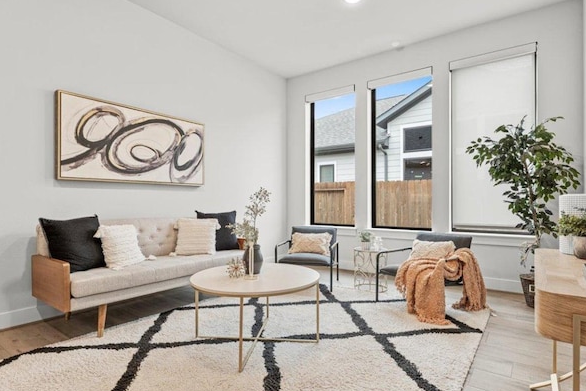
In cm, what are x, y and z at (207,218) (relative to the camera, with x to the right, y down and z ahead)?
(-101, 27, 402)

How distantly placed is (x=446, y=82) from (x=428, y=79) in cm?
32

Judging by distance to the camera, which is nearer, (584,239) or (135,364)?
(584,239)

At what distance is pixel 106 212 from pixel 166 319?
4.29 ft

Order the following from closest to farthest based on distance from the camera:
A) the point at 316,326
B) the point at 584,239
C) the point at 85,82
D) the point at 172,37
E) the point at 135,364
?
the point at 584,239
the point at 135,364
the point at 316,326
the point at 85,82
the point at 172,37

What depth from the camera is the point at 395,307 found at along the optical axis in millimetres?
3267

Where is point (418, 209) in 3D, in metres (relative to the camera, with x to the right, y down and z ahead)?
(1.74, 0.20, 4.62)

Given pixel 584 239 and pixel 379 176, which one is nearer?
pixel 584 239

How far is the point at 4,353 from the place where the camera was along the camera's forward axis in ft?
7.85

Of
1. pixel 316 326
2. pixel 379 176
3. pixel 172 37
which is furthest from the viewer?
pixel 379 176

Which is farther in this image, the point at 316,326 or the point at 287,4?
the point at 287,4

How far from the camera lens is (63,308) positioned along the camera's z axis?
99.8 inches

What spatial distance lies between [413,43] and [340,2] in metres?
1.43

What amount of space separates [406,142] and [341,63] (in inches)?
62.8

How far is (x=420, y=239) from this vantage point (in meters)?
3.75

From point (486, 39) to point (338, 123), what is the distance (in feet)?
7.51

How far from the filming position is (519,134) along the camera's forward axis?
3.33 metres

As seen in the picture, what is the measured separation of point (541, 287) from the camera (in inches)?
43.3

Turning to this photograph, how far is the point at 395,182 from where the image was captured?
4.86m

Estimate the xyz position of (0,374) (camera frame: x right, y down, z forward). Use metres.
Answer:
(-1.77, 1.08, 2.06)

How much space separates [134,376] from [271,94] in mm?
4527

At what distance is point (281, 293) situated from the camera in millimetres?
2163

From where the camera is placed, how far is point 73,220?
296 centimetres
